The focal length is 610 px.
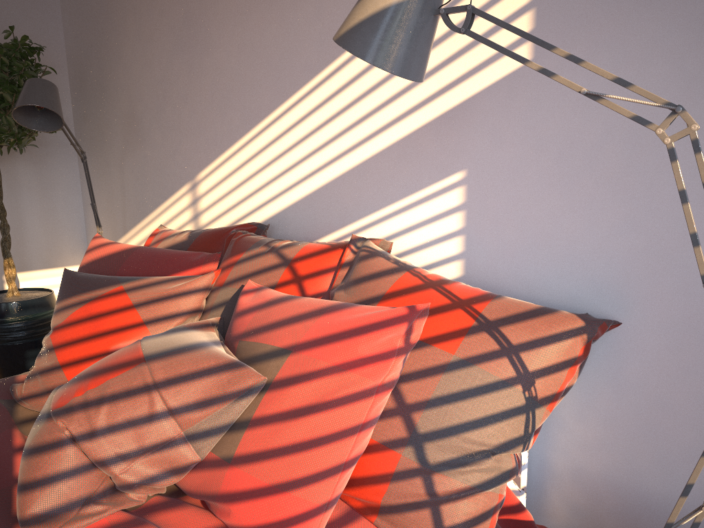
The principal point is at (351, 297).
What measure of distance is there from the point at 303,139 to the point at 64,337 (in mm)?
1060

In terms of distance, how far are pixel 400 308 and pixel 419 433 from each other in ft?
0.94

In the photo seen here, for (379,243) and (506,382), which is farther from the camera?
(379,243)

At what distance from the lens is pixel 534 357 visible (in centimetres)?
137

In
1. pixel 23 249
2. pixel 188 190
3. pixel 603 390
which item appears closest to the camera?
pixel 603 390

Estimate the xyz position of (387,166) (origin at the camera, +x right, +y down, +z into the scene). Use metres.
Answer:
(0.11, -0.42, 1.94)

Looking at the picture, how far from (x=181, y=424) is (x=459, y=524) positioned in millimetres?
641

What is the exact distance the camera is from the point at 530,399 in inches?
53.6

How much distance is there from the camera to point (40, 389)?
188 cm

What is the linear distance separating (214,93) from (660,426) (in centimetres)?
212

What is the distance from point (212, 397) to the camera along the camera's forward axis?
1.34 meters

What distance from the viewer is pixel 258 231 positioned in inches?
92.2

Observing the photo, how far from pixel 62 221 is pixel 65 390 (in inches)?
111

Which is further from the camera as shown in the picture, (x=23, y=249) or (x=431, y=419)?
(x=23, y=249)

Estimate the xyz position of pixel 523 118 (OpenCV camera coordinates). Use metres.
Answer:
(0.44, -0.46, 1.56)

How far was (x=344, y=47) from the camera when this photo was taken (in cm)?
112

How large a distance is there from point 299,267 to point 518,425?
83 cm

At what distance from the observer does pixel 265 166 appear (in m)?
2.42

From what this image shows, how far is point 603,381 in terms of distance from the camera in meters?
1.51

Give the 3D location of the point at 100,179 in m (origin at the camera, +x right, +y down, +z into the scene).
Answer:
(-1.53, -0.72, 3.70)

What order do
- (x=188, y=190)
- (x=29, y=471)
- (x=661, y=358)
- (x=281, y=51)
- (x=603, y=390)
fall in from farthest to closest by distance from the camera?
1. (x=188, y=190)
2. (x=281, y=51)
3. (x=603, y=390)
4. (x=661, y=358)
5. (x=29, y=471)

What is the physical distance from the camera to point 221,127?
2.62 meters
